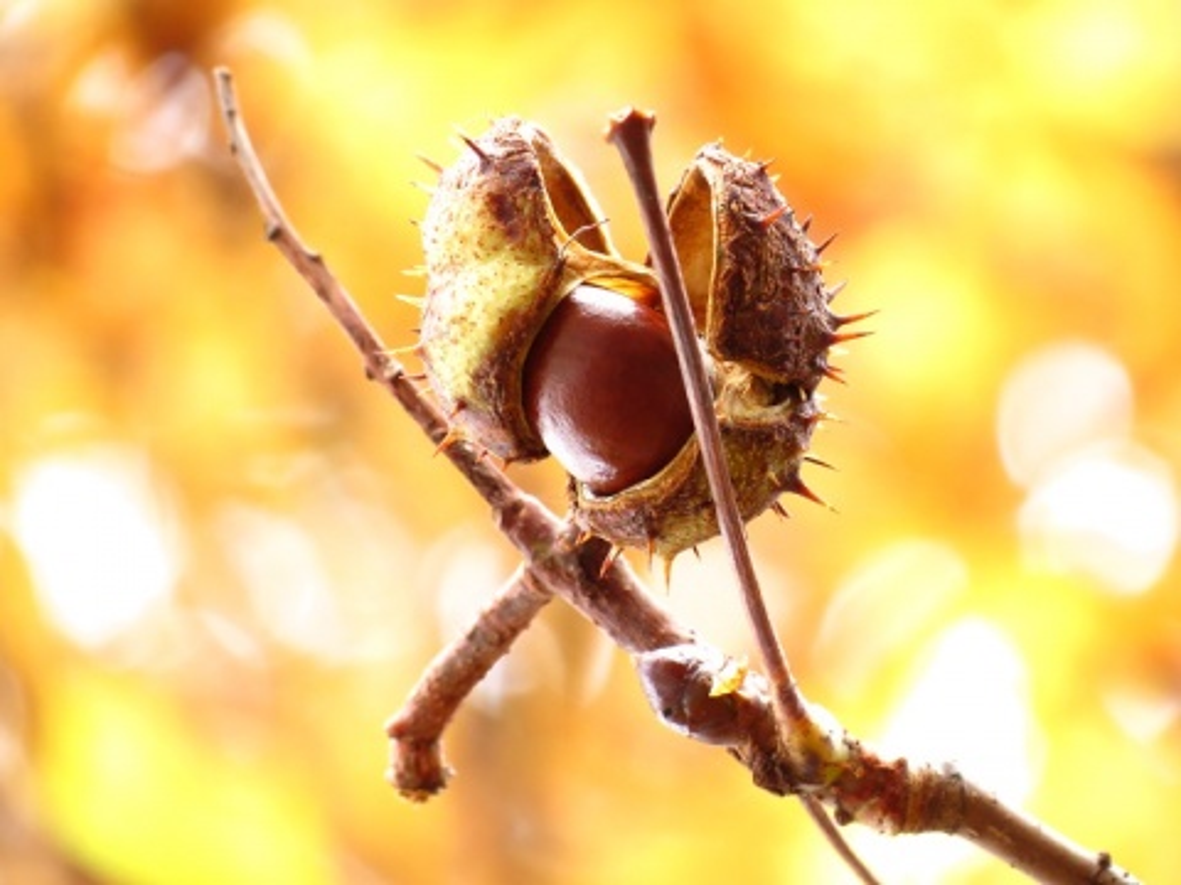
the bare twig located at (456, 687) estimated length	3.6 cm.
the open seed pod located at (623, 335) width	6.0 cm.
camera depth of the bare twig located at (456, 687)	31.6 cm.
the brown conker width (real)	2.7 cm.
the bare twig located at (456, 687) grip opening	0.7 cm.
the open seed pod located at (623, 335) distance from lens	29.2 cm.
depth reading for the brown conker	29.0 cm.
